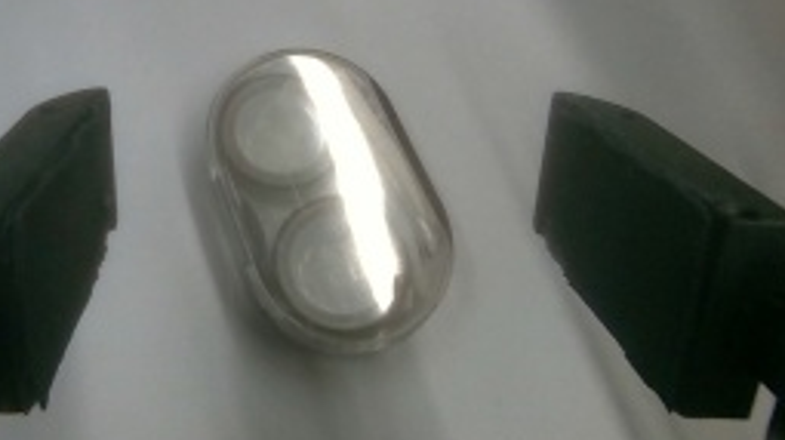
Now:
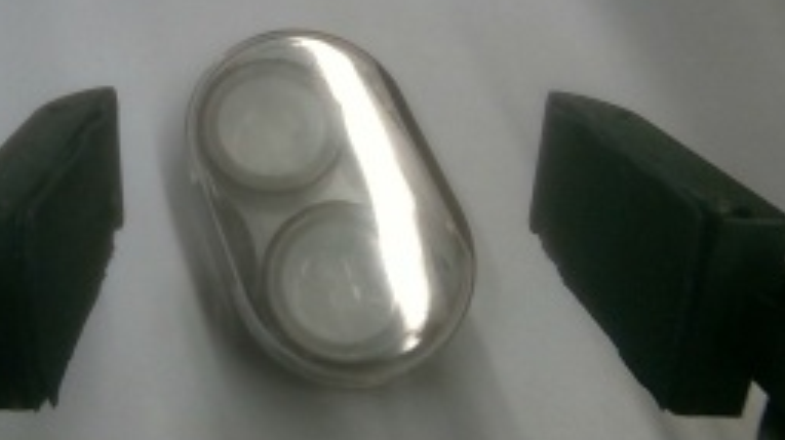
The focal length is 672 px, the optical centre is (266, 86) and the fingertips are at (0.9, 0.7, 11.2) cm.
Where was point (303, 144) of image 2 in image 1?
[306, 147]
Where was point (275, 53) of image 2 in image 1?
[284, 69]
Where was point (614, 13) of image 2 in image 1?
[579, 37]
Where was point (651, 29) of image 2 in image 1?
[611, 51]
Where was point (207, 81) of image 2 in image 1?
[226, 90]
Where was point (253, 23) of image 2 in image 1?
[263, 39]
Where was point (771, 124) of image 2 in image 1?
[710, 134]
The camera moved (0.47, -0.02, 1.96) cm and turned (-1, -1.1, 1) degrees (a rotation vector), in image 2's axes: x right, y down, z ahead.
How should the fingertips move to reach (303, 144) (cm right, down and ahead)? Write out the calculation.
In image 1: (306, 147)
Lens distortion: small
Corrected for the turn = (306, 147) rotated by (1, 1.1, -1) degrees = (320, 134)
Shift in x = 320 - 303 = 17 px
Pixels from centre = 320 - 266 = 54 px
Depth = (focal length × move right - pixels from centre × move ahead) / shift = (672 × 0.47 - 54 × 1.96) / 17 = (315.84 - 105.84) / 17 = 210 / 17 = 12.4 cm
Right of the camera = (x - centre x) × depth / focal length = (303 - 266) × 12.4 / 672 = 0.7 cm
Down from the camera = (y - centre y) × depth / focal length = (144 - 86) × 12.4 / 672 = 1.1 cm
Offset = (right, down, depth) - fingertips = (0.7, 1.1, 12.4) - (0.9, 0.7, 11.2) = (-0.2, 0.4, 1.2) cm
Is that point where the fingertips would close? maybe
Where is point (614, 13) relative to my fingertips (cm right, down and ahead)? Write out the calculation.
In image 1: (579, 37)
Lens distortion: small
Corrected for the turn = (579, 37) rotated by (1, 1.1, -1) degrees = (594, 19)
Shift in x = 594 - 614 = -20 px
Pixels from centre = 594 - 266 = 328 px
Depth = (focal length × move right - pixels from centre × move ahead) / shift = (672 × 0.47 - 328 × 1.96) / (-20) = (315.84 - 642.88) / (-20) = -327.04 / (-20) = 16.4 cm
Right of the camera = (x - centre x) × depth / focal length = (614 - 266) × 16.4 / 672 = 8.5 cm
Down from the camera = (y - centre y) × depth / focal length = (13 - 86) × 16.4 / 672 = -1.8 cm
Offset = (right, down, depth) - fingertips = (8.5, -1.8, 16.4) - (0.9, 0.7, 11.2) = (7.6, -2.5, 5.2) cm
Is that point where the fingertips would close? no
